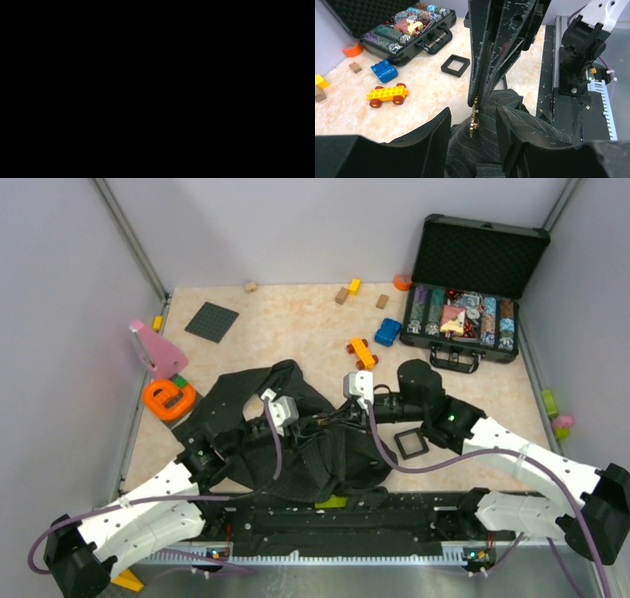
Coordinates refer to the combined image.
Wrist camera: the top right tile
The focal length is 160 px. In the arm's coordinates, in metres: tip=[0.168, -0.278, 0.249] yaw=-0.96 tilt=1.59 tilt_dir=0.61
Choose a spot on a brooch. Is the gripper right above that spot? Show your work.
Brooch: pixel (473, 118)
Spot straight below the gripper: (475, 110)
Gap right in the picture ≈ -0.003 m
Gap up in the picture ≈ -0.003 m
Picture right, in the arm's axes = (cos(yaw), sin(yaw)) = (cos(-0.96), sin(-0.96)) = (0.574, -0.819)
Picture up, in the arm's axes = (-sin(yaw), cos(yaw)) = (0.819, 0.574)
Move = gap right × picture right + gap up × picture up = -0.003 × (0.574, -0.819) + (-0.003) × (0.819, 0.574) = (-0.004, 0.001) m
New position = tip + move = (0.168, -0.278) + (-0.004, 0.001) = (0.164, -0.277) m
Length of the move = √((-0.004)² + 0.001²) = 0.004 m
Lined up (within 0.02 m)? 0.004 < 0.02, so yes
